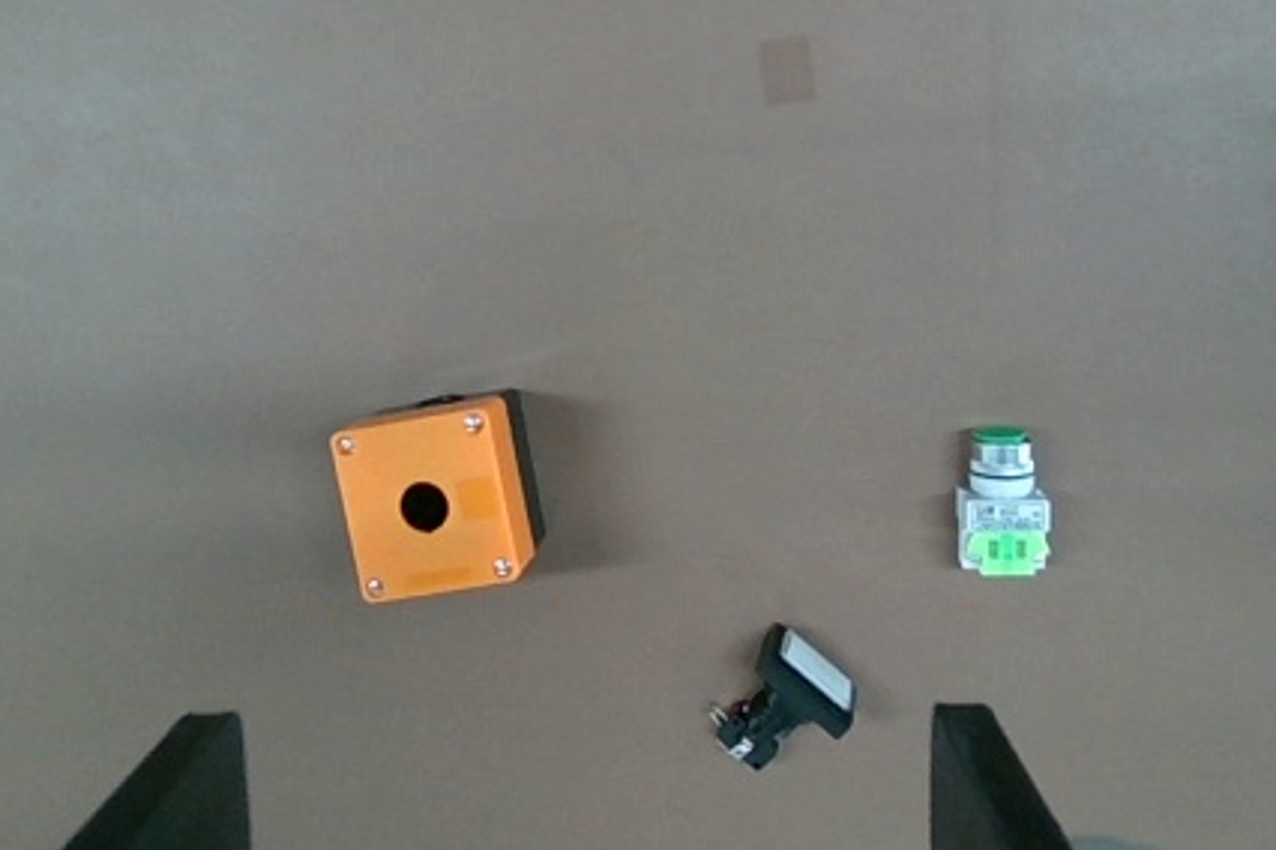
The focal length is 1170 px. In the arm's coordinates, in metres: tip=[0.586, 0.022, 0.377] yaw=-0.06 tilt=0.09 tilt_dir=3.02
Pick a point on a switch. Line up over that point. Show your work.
Switch: at (1001, 495)
Spot straight below the gripper: (724, 360)
Offset right in the image ≈ 0.125 m
Offset up in the image ≈ -0.058 m
Image right, in the arm's axes = (cos(yaw), sin(yaw)) = (cos(-0.06), sin(-0.06)) = (0.998, -0.060)
Image up, in the arm's axes = (-sin(yaw), cos(yaw)) = (0.060, 0.998)
Move = offset right · image right + offset up · image up = 0.125 · (0.998, -0.060) + (-0.058) · (0.060, 0.998) = (0.121, -0.065) m
Target = tip + move = (0.586, 0.022) + (0.121, -0.065) = (0.707, -0.043) m
Distance to move = √(0.121² + (-0.065)²) = 0.137 m
Lined up before moving (within 0.02 m)? 0.137 ≥ 0.02, so no
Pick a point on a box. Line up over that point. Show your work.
Box: at (432, 495)
Spot straight below the gripper: (724, 360)
Offset right in the image ≈ -0.127 m
Offset up in the image ≈ -0.052 m
Image right, in the arm's axes = (cos(yaw), sin(yaw)) = (cos(-0.06), sin(-0.06)) = (0.998, -0.060)
Image up, in the arm's axes = (-sin(yaw), cos(yaw)) = (0.060, 0.998)
Move = offset right · image right + offset up · image up = -0.127 · (0.998, -0.060) + (-0.052) · (0.060, 0.998) = (-0.130, -0.044) m
Target = tip + move = (0.586, 0.022) + (-0.130, -0.044) = (0.456, -0.022) m
Distance to move = √((-0.130)² + (-0.044)²) = 0.137 m
Lined up before moving (within 0.02 m)? 0.137 ≥ 0.02, so no
